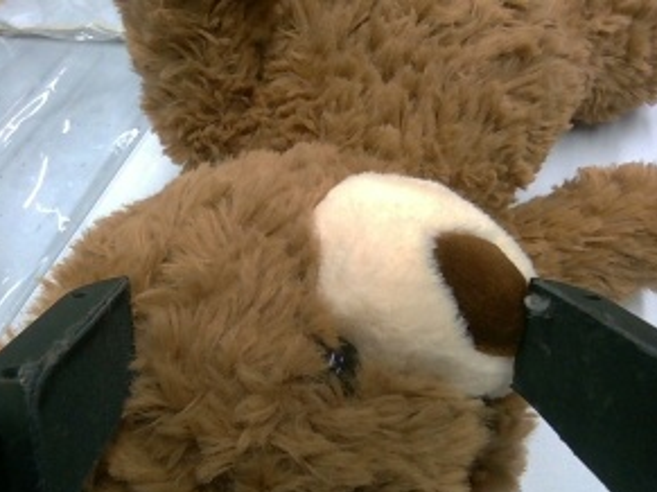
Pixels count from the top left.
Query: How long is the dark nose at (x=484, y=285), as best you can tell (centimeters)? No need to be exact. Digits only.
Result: 2
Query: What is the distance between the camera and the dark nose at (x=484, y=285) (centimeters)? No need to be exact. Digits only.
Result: 9
